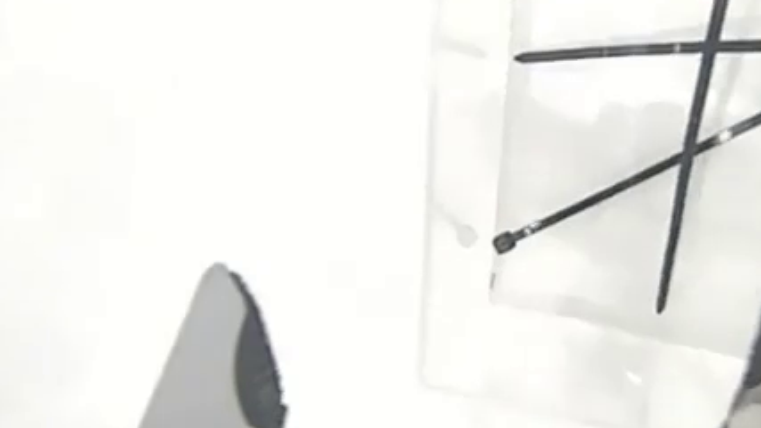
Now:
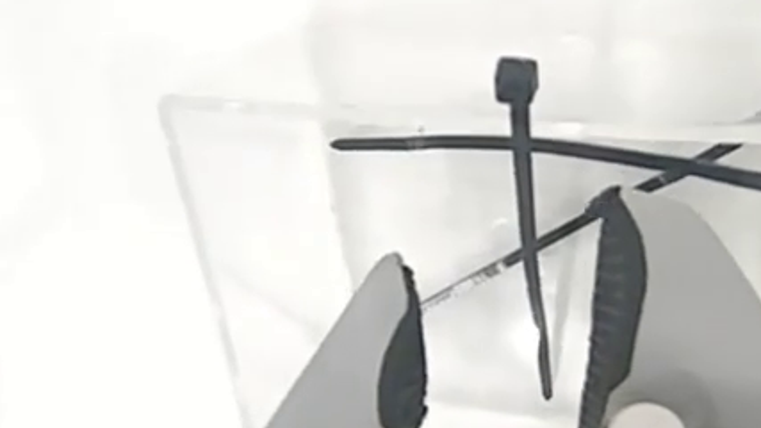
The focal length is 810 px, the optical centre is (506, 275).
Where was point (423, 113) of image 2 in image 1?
[601, 36]
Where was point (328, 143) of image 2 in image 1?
[514, 58]
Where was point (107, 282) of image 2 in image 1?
[283, 179]
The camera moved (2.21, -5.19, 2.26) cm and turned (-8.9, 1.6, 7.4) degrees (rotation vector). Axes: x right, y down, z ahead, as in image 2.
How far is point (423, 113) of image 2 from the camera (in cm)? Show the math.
In image 1: (601, 36)
Lens distortion: small
Corrected for the turn = (601, 36) rotated by (8.9, -1.6, -7.4) degrees = (541, -117)
Shift in y = -117 - 113 = -230 px
Pixels from centre = -117 - 275 = -392 px
Depth = (focal length · move down - pixels from centre · move ahead) / shift = (810 · (-5.19) - (-392) · 2.26) / (-230) = (-4203.9 - (-885.92)) / (-230) = -3317.98 / (-230) = 14.4 cm
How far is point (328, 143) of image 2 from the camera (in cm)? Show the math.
In image 1: (514, 58)
Lens distortion: small
Corrected for the turn = (514, 58) rotated by (8.9, -1.6, -7.4) degrees = (453, -81)
Shift in y = -81 - 143 = -224 px
Pixels from centre = -81 - 275 = -356 px
Depth = (focal length · move down - pixels from centre · move ahead) / shift = (810 · (-5.19) - (-356) · 2.26) / (-224) = (-4203.9 - (-804.56)) / (-224) = -3399.34 / (-224) = 15.2 cm
